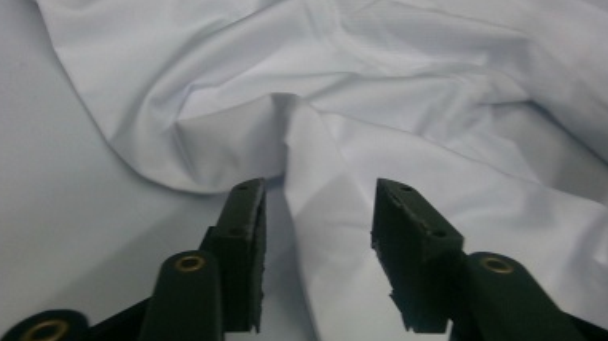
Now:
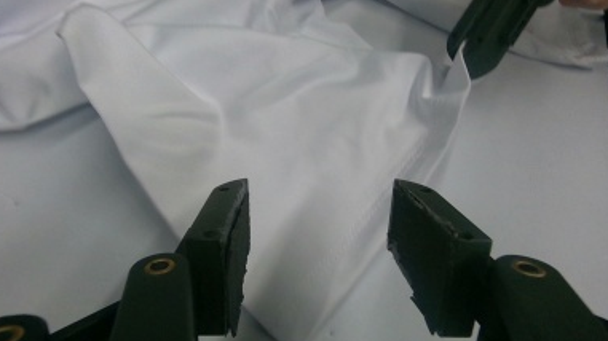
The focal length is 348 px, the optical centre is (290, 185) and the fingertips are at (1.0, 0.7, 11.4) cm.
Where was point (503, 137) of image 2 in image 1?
out of view
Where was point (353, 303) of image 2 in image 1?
out of view
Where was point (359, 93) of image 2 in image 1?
[519, 234]
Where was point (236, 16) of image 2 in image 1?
[412, 118]
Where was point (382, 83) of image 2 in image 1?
[548, 230]
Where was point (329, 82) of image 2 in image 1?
[488, 209]
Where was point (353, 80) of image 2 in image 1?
[512, 214]
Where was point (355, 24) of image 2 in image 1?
[520, 143]
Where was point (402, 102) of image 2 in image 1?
[563, 258]
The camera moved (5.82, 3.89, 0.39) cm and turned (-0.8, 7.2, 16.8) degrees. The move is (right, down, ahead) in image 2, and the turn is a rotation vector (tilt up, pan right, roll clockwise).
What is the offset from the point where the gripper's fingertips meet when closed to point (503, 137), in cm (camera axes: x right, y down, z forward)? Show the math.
Match in image 1: out of view, so can't triangulate
Estimated depth ≈ 20.4 cm
Right of the camera = (x − centre x) × depth ÷ focal length = (503 − 290) × 20.4 ÷ 348 = 12.5 cm
Down from the camera = (y − centre y) × depth ÷ focal length = (137 − 185) × 20.4 ÷ 348 = -2.8 cm
From the fingertips = (right, down, depth) − fingertips = (12.5, -2.8, 20.4) − (1.0, 0.7, 11.4) = (11.5, -3.5, 9.0) cm
Between the fingers? no
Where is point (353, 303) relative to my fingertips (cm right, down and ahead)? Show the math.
Match in image 1: out of view, so can't triangulate
Estimated depth ≈ 13.6 cm
Right of the camera = (x − centre x) × depth ÷ focal length = (353 − 290) × 13.6 ÷ 348 = 2.5 cm
Down from the camera = (y − centre y) × depth ÷ focal length = (303 − 185) × 13.6 ÷ 348 = 4.6 cm
From the fingertips = (right, down, depth) − fingertips = (2.5, 4.6, 13.6) − (1.0, 0.7, 11.4) = (1.5, 3.9, 2.2) cm
Between the fingers? no
